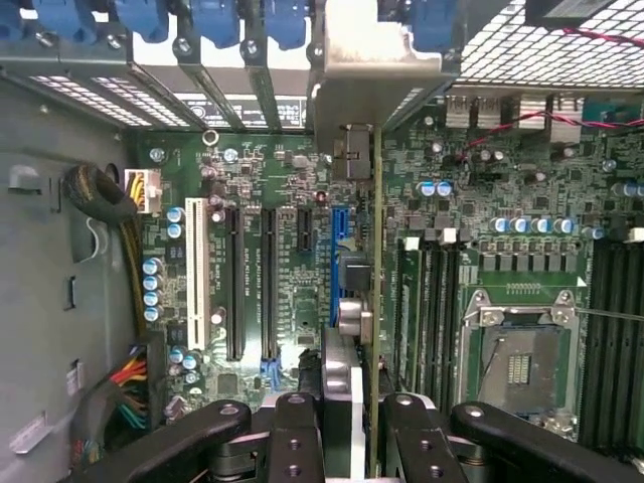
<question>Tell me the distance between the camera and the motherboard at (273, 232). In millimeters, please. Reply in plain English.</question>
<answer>The motherboard at (273, 232) sits 224 mm from the camera.</answer>
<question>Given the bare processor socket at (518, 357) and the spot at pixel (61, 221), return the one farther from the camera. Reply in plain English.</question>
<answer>In this photo, of the bare processor socket at (518, 357) and the spot at pixel (61, 221), the more distant one is the bare processor socket at (518, 357).</answer>
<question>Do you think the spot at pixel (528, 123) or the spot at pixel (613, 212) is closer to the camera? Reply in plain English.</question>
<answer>Between the spot at pixel (528, 123) and the spot at pixel (613, 212), the lens is nearest to the spot at pixel (528, 123).</answer>
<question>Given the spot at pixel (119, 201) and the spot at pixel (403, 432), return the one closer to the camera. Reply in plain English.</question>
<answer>Of the spot at pixel (403, 432) and the spot at pixel (119, 201), the one nearer the lens is the spot at pixel (403, 432).</answer>
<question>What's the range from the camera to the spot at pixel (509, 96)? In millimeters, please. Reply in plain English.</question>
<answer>In this image, the depth of the spot at pixel (509, 96) is roughly 208 mm.</answer>
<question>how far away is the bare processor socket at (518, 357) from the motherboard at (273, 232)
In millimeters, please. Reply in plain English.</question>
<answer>The motherboard at (273, 232) and the bare processor socket at (518, 357) are 172 mm apart.</answer>
